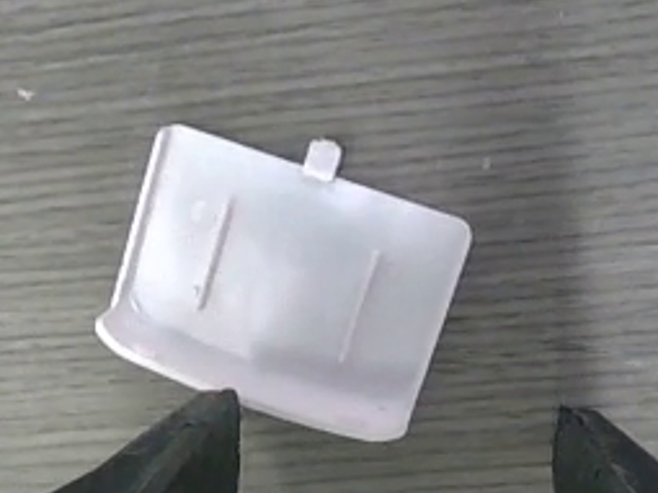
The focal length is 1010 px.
Prompt: The small white battery cover: how wide in centimeters? Reply in plain English.
Response: 4.9cm

Prompt: Tell me how far into the scene the small white battery cover sits, measured from the camera. Use centimeters. Reply in plain English.
Response: Close to 15.3cm.

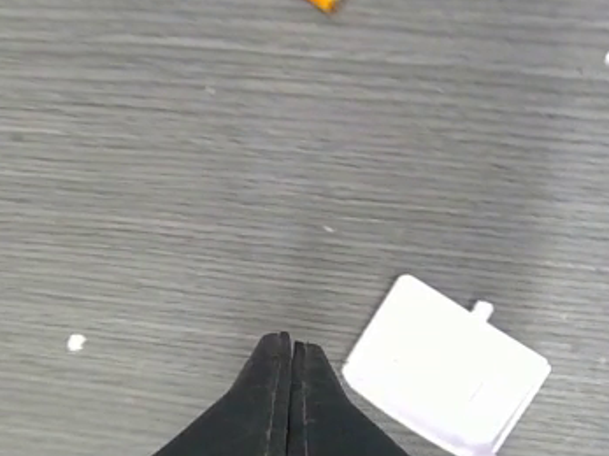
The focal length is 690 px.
Prompt: The small white cover: how wide in centimeters? Reply in plain English.
Response: 5.0cm

Prompt: Tell me how far into the scene the small white cover sits, measured from the camera. Use centimeters. Reply in plain English.
Response: Close to 19.2cm.

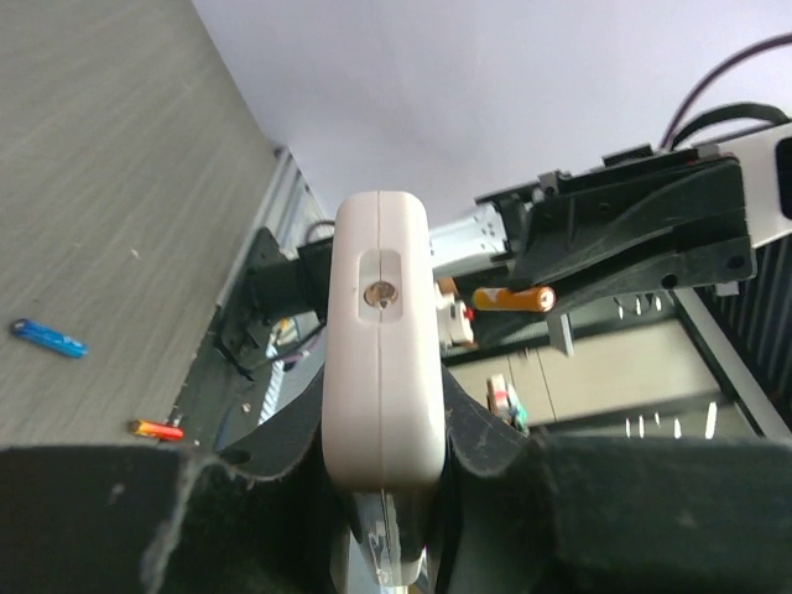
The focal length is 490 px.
Prompt: The remote control: how wide in centimeters? Reply in plain English.
Response: 1.8cm

Prompt: Tell me how far into the scene the remote control sits, measured from the camera. Use centimeters. Reply in plain English.
Response: Close to 7.2cm.

